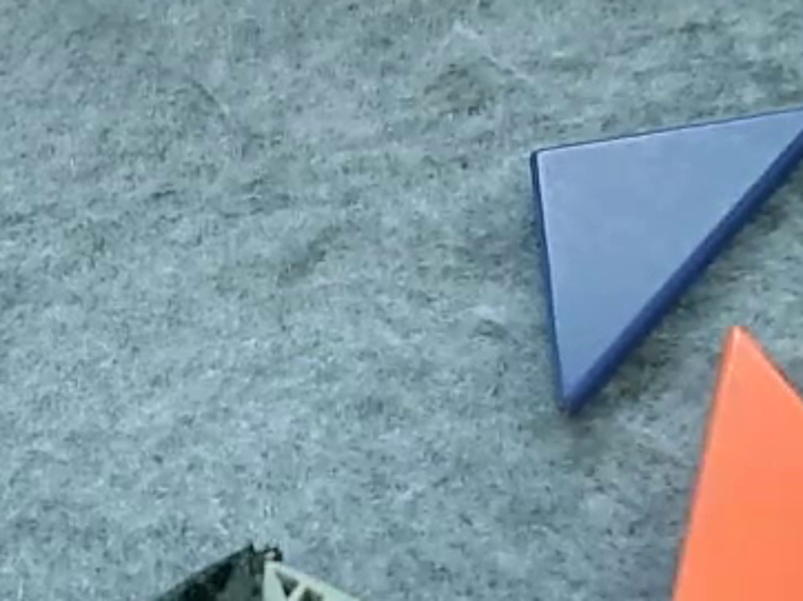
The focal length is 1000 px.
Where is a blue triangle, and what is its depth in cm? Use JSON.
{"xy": [639, 209], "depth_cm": 16.0}
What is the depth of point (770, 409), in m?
0.145
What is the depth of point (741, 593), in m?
0.138
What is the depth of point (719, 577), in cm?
13.9
